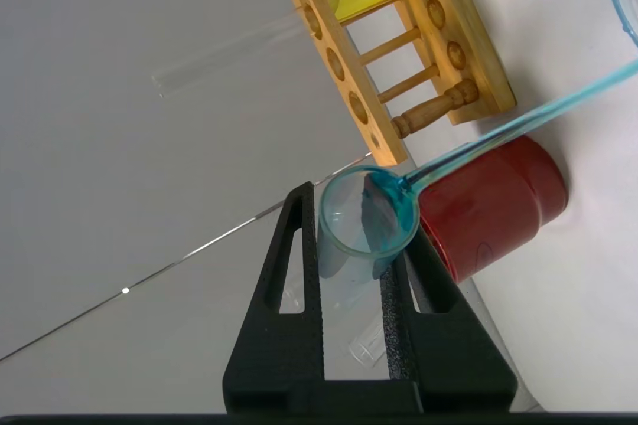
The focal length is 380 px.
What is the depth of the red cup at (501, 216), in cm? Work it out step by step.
Real size ≈ 6.2 cm
Edge pixels: (469, 163), (519, 246)
Apparent size = √((519 − 469)² + (246 − 163)²) = 97 px
Depth = focal length × real size / apparent size = 380 × 6.2 / 97 = 24.3 cm
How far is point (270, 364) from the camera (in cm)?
7.1
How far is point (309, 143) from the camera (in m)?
0.45
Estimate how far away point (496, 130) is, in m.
0.27
